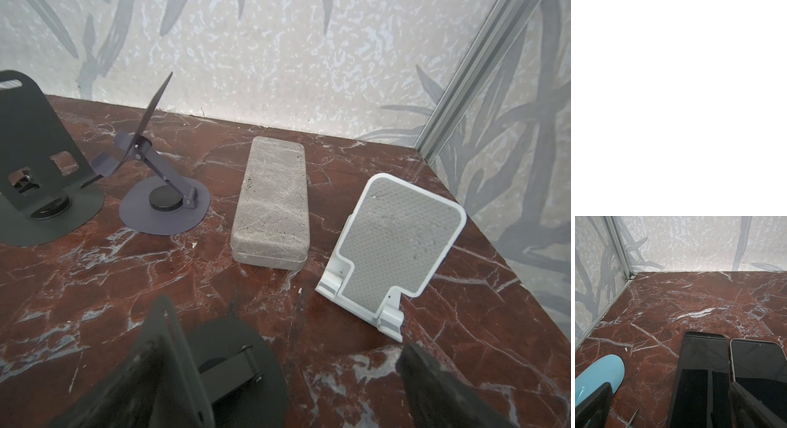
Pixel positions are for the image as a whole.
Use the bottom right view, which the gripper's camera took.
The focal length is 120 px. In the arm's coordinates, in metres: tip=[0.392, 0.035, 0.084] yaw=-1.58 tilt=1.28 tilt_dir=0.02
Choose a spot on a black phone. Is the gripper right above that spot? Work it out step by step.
Black phone: pixel (701, 377)
Spot straight below the gripper: (676, 410)
Gap right in the image ~ 0.037 m
Gap up in the image ~ 0.033 m
Image right, in the arm's axes = (cos(yaw), sin(yaw)) = (cos(-1.58), sin(-1.58)) = (-0.009, -1.000)
Image up, in the arm's axes = (-sin(yaw), cos(yaw)) = (1.000, -0.009)
Move = gap right * image right + gap up * image up = 0.037 * (-0.009, -1.000) + 0.033 * (1.000, -0.009) = (0.033, -0.037) m
Goal = tip + move = (0.392, 0.035) + (0.033, -0.037) = (0.425, -0.002) m
Length of the move = sqrt(0.033**2 + (-0.037)**2) = 0.050 m
Lined up (within 0.02 m)? 0.050 >= 0.02, so no
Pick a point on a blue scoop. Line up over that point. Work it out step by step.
Blue scoop: pixel (594, 377)
Spot straight below the gripper: (676, 410)
Gap right in the image ~ -0.120 m
Gap up in the image ~ 0.040 m
Image right, in the arm's axes = (cos(yaw), sin(yaw)) = (cos(-1.58), sin(-1.58)) = (-0.009, -1.000)
Image up, in the arm's axes = (-sin(yaw), cos(yaw)) = (1.000, -0.009)
Move = gap right * image right + gap up * image up = -0.120 * (-0.009, -1.000) + 0.040 * (1.000, -0.009) = (0.041, 0.120) m
Goal = tip + move = (0.392, 0.035) + (0.041, 0.120) = (0.433, 0.155) m
Length of the move = sqrt(0.041**2 + 0.120**2) = 0.127 m
Lined up already (within 0.02 m)? 0.127 >= 0.02, so no
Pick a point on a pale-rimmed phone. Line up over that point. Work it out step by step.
Pale-rimmed phone: pixel (762, 373)
Spot straight below the gripper: (676, 410)
Gap right in the image ~ 0.117 m
Gap up in the image ~ 0.034 m
Image right, in the arm's axes = (cos(yaw), sin(yaw)) = (cos(-1.58), sin(-1.58)) = (-0.009, -1.000)
Image up, in the arm's axes = (-sin(yaw), cos(yaw)) = (1.000, -0.009)
Move = gap right * image right + gap up * image up = 0.117 * (-0.009, -1.000) + 0.034 * (1.000, -0.009) = (0.033, -0.117) m
Goal = tip + move = (0.392, 0.035) + (0.033, -0.117) = (0.425, -0.082) m
Length of the move = sqrt(0.033**2 + (-0.117)**2) = 0.122 m
Lined up already (within 0.02 m)? 0.122 >= 0.02, so no
